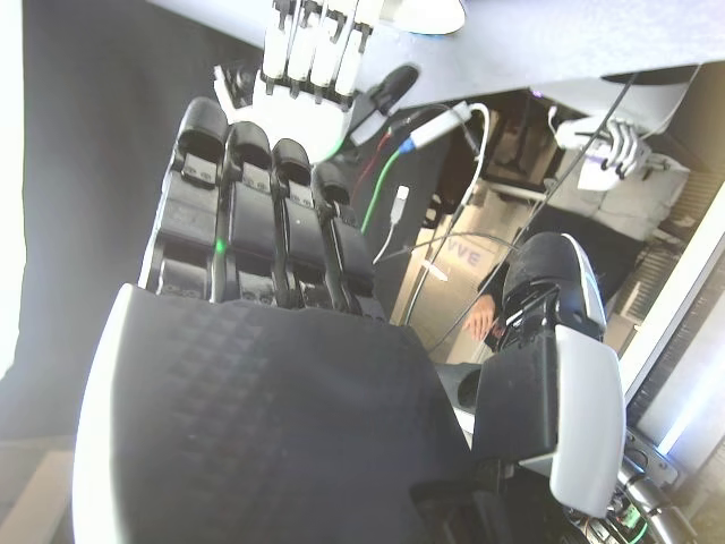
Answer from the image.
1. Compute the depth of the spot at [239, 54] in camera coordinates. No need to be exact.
69 cm.
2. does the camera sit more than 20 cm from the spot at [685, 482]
Yes.
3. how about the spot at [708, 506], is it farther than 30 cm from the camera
Yes.
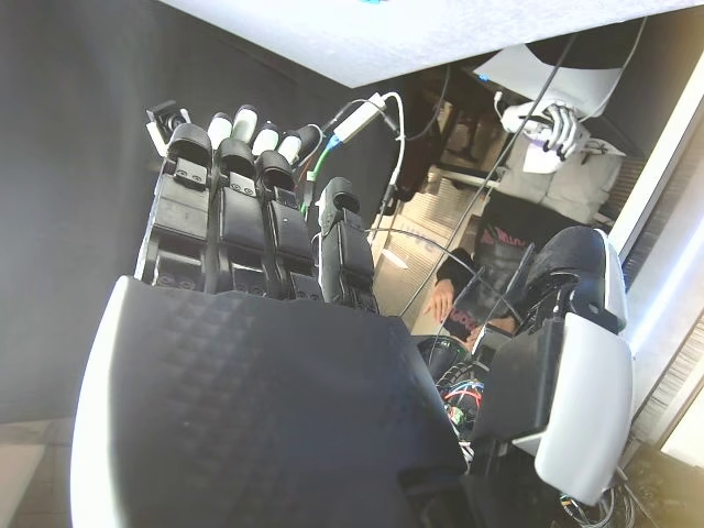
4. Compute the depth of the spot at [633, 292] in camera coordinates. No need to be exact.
41 cm.
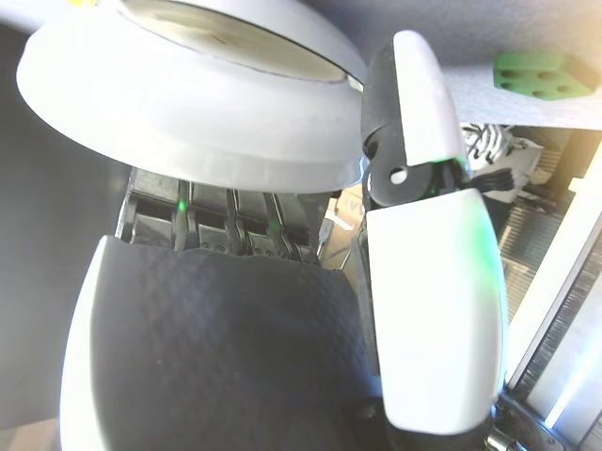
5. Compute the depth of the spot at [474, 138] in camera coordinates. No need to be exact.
89 cm.
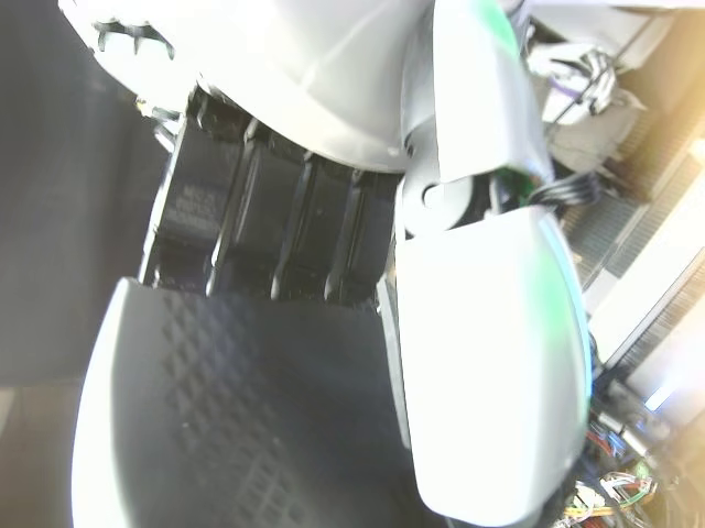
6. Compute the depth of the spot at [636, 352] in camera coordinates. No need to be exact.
44 cm.
